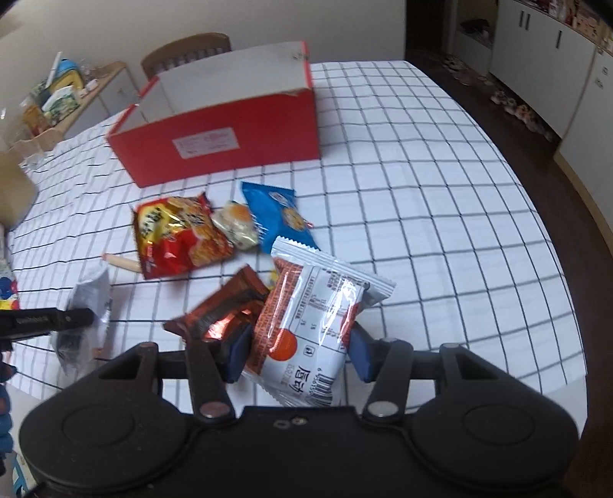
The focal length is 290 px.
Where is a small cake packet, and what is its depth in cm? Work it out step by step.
Pixel: (238, 226)
Endpoints: (224, 234), (252, 217)
Span in pixels = √((252 - 224)² + (234 - 217)²) = 33 px
Physical span ≈ 3.3 cm
Depth = focal length × physical span / span in pixels = 290 × 3.3 / 33 = 29.0 cm
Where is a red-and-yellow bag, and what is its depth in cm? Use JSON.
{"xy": [176, 238], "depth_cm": 26.7}
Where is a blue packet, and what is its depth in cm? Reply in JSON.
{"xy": [276, 215], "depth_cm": 26.2}
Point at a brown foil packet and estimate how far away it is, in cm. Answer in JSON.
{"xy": [226, 314], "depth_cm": 20.7}
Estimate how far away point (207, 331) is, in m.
0.20
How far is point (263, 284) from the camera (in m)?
0.25
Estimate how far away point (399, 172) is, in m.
0.33
